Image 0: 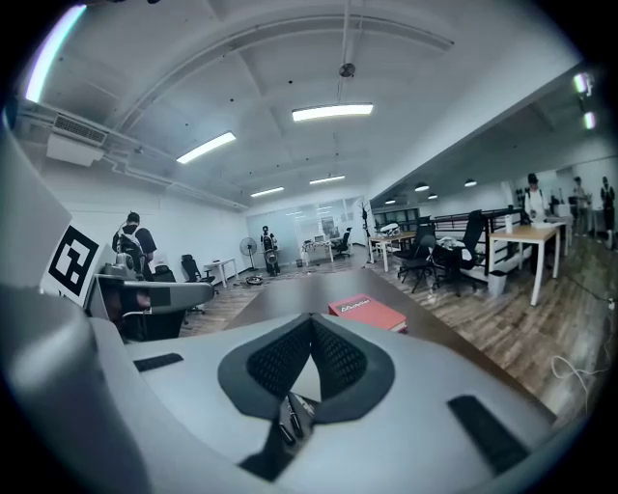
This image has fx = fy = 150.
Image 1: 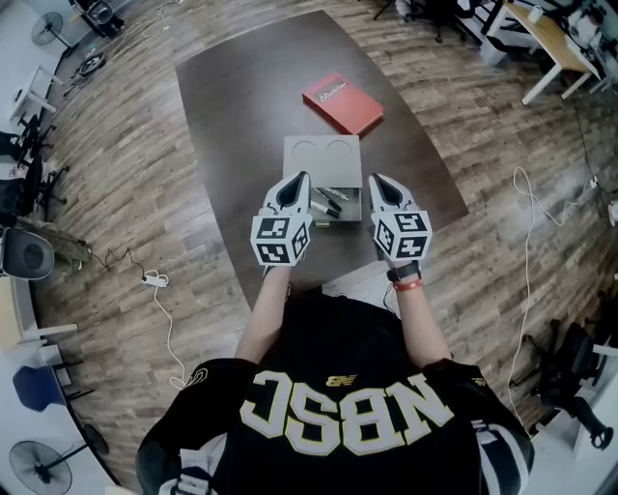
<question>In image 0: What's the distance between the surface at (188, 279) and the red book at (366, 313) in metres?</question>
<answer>4.16</answer>
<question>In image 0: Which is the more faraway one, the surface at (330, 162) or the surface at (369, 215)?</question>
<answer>surface at (369, 215)</answer>
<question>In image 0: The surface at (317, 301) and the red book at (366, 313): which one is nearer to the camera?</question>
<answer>red book at (366, 313)</answer>
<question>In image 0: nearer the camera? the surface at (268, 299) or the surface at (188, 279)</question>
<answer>surface at (268, 299)</answer>
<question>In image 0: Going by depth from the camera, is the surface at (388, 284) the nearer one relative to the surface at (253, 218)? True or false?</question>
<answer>true</answer>
